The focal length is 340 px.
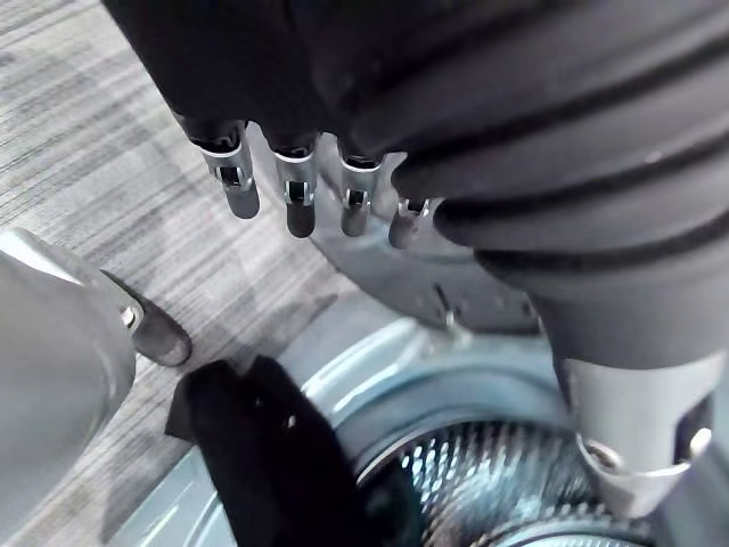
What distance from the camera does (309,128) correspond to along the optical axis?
7.6cm

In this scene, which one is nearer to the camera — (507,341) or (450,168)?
(450,168)

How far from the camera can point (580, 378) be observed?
9.2 cm

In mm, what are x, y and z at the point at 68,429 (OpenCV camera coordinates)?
(-163, 78, 185)

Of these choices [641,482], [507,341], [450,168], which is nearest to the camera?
[450,168]

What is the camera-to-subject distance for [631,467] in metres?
0.12

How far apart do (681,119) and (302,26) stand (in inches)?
2.16

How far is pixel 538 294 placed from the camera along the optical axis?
7.4 cm

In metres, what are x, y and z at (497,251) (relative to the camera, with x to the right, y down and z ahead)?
(0.026, -0.007, 0.072)

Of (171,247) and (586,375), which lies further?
(171,247)

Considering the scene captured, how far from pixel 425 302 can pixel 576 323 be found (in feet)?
0.82

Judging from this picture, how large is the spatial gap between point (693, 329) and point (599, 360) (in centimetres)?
1.8

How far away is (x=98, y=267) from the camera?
0.51m

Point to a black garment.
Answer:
(268, 457)

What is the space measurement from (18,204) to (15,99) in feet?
0.49

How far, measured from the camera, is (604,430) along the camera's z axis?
11.2 cm

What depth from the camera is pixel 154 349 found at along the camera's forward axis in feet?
1.65

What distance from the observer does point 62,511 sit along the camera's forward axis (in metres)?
0.47
